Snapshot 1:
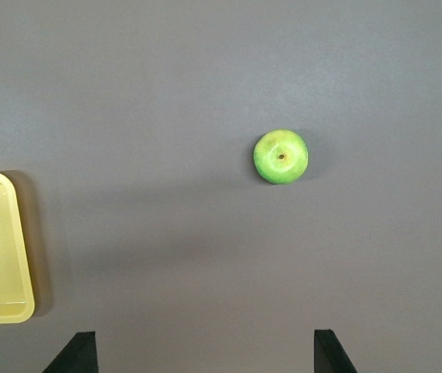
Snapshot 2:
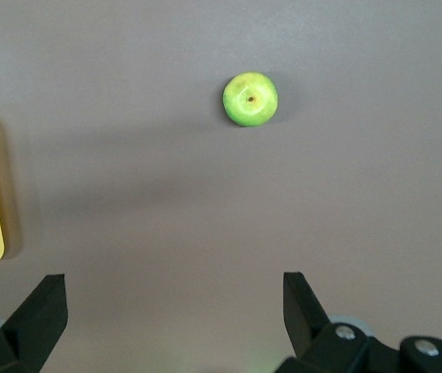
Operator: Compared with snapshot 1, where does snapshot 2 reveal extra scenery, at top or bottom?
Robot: Bottom.
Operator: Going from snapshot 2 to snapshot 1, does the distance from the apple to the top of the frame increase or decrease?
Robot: Increase.
